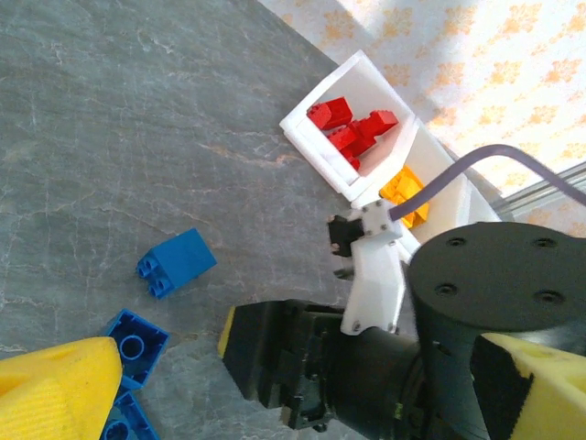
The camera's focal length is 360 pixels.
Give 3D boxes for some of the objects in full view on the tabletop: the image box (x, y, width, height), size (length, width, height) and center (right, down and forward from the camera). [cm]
blue toy brick: [136, 228, 81, 71]; [4.3, 3.2, 3.2]; [-8.7, 3.4, 26.1] cm

